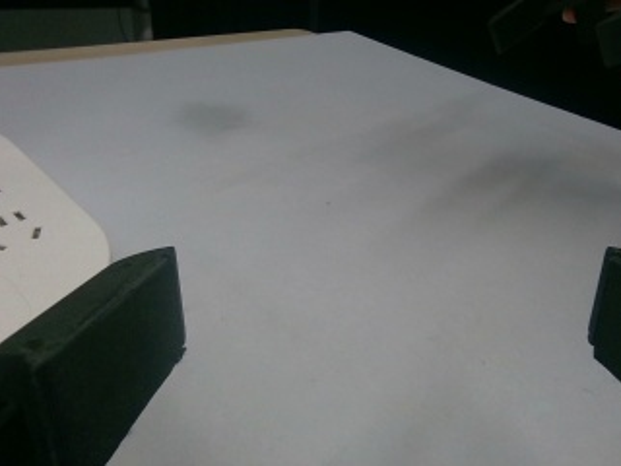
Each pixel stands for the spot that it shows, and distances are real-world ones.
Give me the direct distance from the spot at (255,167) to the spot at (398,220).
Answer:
107 mm.
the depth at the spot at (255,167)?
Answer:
300 mm.
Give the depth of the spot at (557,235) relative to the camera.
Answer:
283 mm.
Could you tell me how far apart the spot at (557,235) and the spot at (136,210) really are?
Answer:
275 mm.
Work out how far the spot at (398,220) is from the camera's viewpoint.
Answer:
272 mm.
